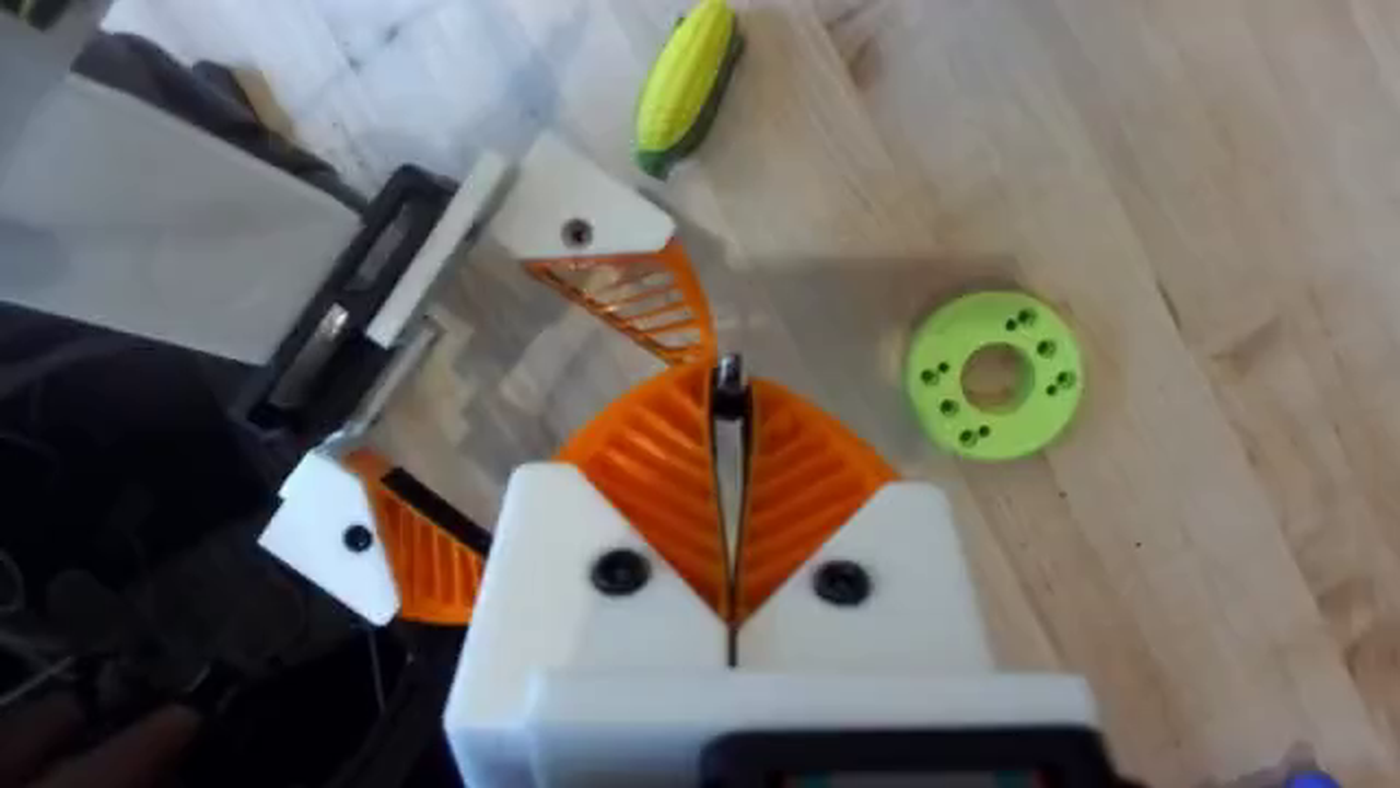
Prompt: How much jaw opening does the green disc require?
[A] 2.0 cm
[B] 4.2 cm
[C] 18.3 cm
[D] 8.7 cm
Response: D

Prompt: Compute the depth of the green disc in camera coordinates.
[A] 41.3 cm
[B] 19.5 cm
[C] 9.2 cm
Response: A

